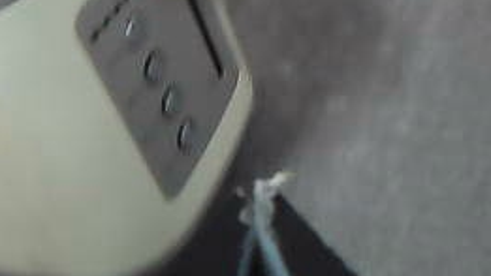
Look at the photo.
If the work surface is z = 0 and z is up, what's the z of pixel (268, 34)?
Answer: 0.0 centimeters
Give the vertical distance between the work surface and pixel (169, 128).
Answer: 7.4 centimeters
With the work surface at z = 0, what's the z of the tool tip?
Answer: 21.3 centimeters
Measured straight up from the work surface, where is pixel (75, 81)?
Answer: 13.0 centimeters
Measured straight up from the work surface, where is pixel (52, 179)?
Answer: 9.4 centimeters
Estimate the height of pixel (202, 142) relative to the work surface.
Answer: 4.9 centimeters
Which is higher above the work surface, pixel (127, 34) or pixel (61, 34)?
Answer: pixel (61, 34)
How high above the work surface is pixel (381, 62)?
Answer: 0.0 centimeters
